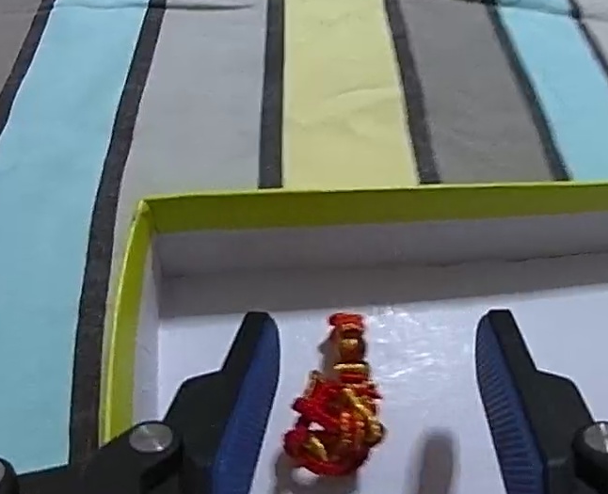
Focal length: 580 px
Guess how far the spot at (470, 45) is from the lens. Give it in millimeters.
229
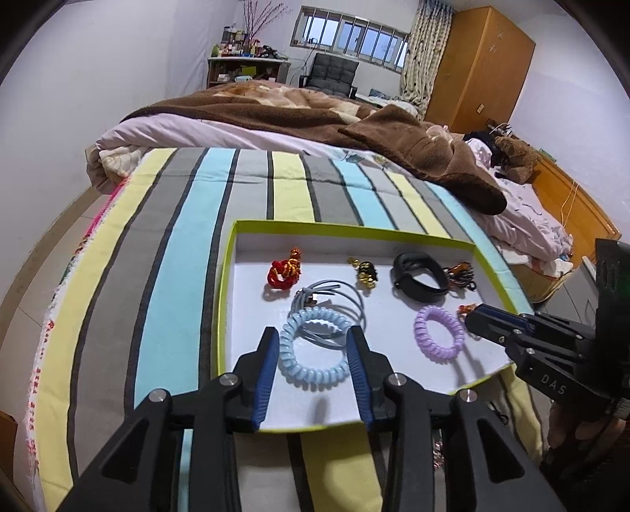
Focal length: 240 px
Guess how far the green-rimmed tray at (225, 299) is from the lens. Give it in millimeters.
144
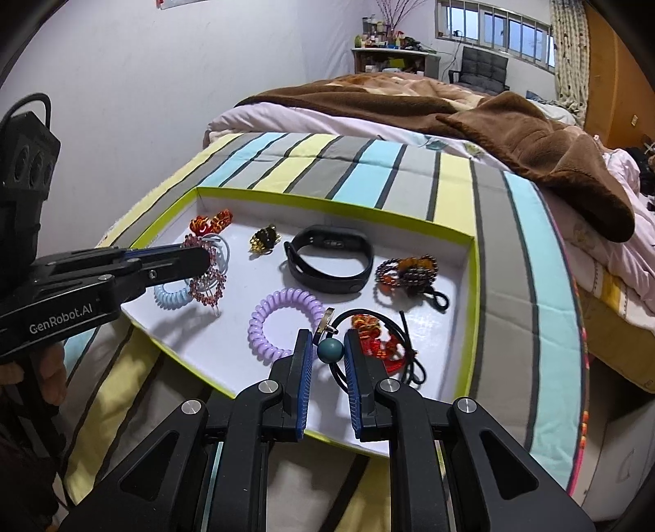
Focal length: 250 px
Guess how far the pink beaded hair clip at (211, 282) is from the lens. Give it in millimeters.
161
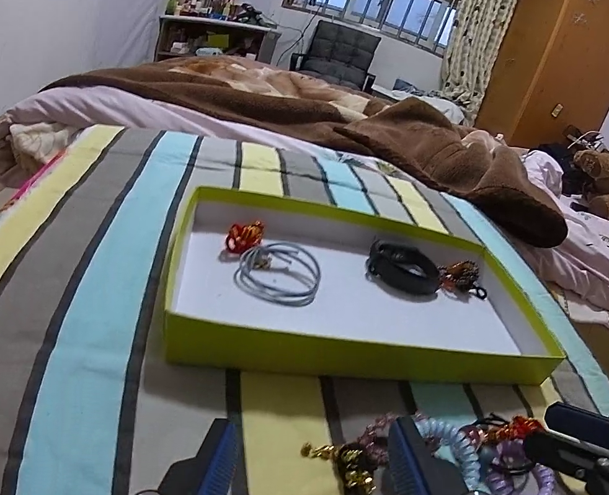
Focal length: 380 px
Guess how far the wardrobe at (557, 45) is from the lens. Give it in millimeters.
1593
